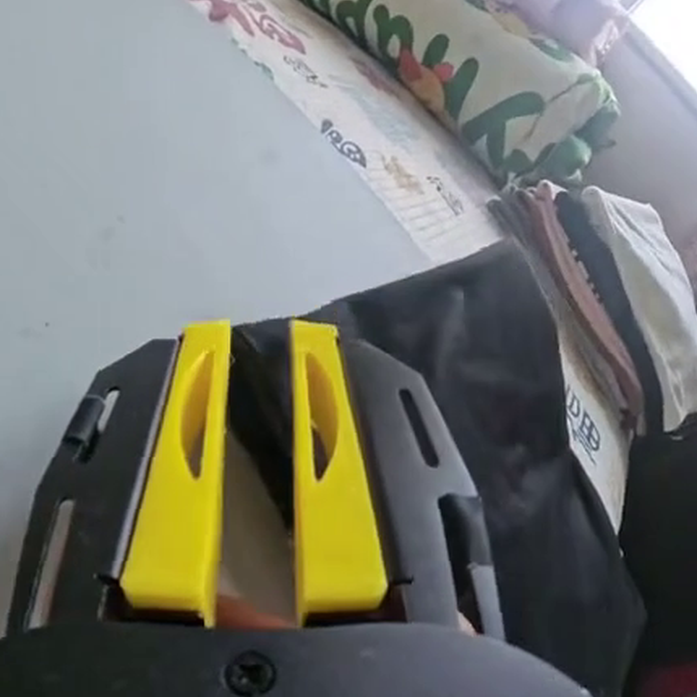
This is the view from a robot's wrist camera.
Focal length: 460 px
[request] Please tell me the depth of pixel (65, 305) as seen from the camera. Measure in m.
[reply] roughly 0.209 m
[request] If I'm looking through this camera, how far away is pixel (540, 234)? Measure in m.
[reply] roughly 0.849 m
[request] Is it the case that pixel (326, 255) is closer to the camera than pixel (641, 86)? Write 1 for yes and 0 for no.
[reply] 1
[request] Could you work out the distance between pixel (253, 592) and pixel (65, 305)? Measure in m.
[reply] roughly 0.176 m
